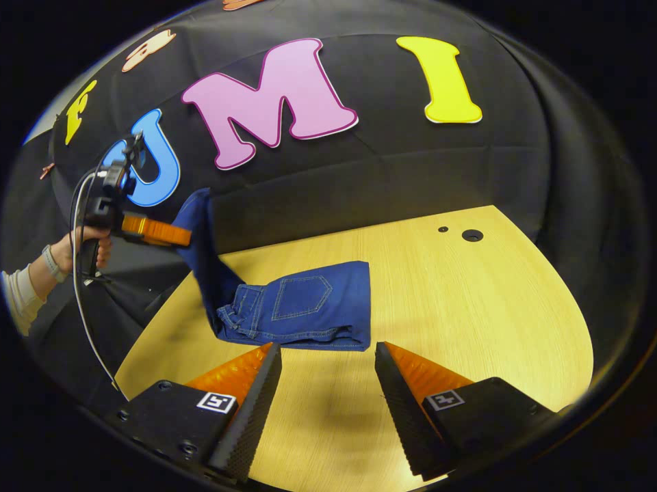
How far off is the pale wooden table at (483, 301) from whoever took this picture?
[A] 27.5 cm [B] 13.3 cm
A

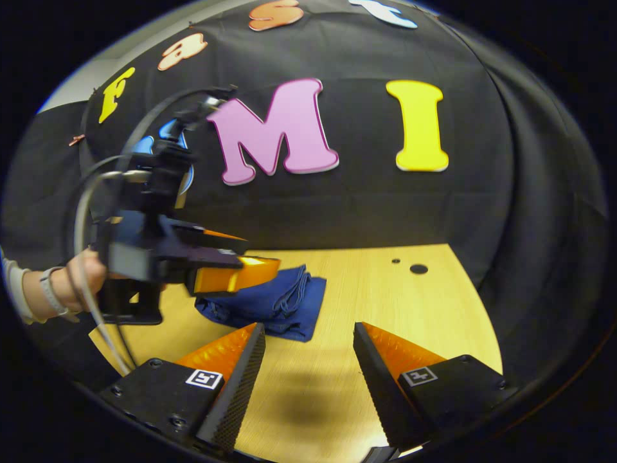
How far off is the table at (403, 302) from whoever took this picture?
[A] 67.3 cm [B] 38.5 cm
B

